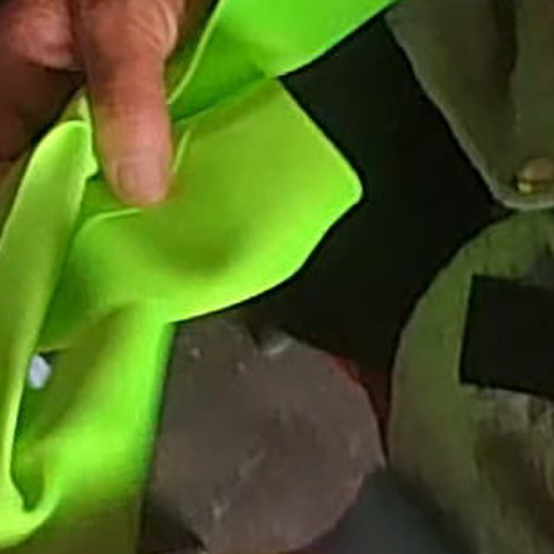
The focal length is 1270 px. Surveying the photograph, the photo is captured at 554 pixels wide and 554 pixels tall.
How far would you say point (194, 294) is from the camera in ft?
1.182

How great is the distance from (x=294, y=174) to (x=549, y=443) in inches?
4.31

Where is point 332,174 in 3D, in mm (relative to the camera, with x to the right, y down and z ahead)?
(16, -29, 364)

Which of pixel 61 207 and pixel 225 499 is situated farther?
pixel 225 499

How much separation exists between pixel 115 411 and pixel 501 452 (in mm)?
143

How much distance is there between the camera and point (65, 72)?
376 mm

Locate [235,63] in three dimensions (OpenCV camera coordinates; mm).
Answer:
(-13, -65, 390)

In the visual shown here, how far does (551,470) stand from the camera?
0.379 metres

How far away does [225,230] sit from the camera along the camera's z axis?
1.192ft

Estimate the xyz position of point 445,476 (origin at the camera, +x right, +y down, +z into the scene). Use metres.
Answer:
(0.057, 0.068, 0.431)

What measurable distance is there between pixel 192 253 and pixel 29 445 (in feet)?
0.315

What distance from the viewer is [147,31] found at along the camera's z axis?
360 mm

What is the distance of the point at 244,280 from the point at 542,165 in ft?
0.298

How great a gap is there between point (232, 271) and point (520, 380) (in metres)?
0.089

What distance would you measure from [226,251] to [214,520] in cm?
47.7

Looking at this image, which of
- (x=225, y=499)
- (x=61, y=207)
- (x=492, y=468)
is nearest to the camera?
(x=61, y=207)

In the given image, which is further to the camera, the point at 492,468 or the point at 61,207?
the point at 492,468

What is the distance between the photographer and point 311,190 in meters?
0.364

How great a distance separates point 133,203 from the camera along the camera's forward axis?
1.203ft

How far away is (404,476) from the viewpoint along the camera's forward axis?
470 millimetres

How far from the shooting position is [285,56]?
1.291 ft

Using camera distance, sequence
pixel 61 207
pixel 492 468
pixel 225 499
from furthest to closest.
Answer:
pixel 225 499 > pixel 492 468 > pixel 61 207
